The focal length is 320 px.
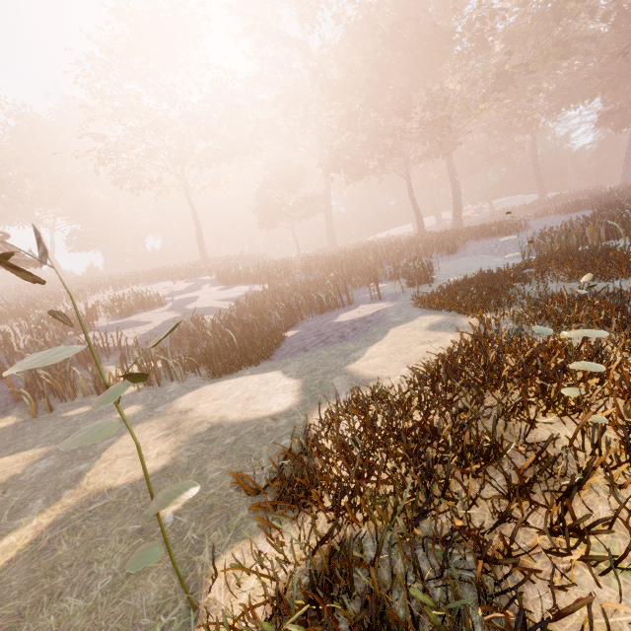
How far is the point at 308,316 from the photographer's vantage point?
586 inches

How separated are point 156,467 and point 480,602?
4.69m

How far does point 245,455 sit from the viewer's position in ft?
15.2

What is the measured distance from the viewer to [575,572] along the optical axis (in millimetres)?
2131

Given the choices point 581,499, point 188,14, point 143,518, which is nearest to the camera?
point 581,499

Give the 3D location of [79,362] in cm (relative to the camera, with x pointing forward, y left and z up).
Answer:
(1258, 941, -187)

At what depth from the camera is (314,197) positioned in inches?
1686

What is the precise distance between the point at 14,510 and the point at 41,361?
496 cm

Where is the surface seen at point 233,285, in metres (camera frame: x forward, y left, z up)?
(25.48, 6.65, 2.43)

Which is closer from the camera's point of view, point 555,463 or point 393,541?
point 393,541

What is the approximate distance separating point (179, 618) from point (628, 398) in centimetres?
495

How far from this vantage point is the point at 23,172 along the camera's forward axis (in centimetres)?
5097

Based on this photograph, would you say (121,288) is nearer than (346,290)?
No

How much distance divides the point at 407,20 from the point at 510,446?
37.9 m

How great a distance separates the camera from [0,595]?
3303 mm

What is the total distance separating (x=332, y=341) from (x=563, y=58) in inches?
1705

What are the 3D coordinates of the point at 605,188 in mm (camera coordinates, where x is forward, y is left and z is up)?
(45500, -41874, 18271)

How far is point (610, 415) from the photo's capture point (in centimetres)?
315

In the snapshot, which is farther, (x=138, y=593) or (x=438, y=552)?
(x=138, y=593)

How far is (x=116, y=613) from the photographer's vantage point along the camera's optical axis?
2738 millimetres

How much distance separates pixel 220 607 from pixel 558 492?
297 cm

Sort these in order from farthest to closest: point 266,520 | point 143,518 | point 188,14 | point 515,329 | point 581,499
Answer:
point 188,14 → point 515,329 → point 143,518 → point 266,520 → point 581,499

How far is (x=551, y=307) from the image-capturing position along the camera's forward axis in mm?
7246
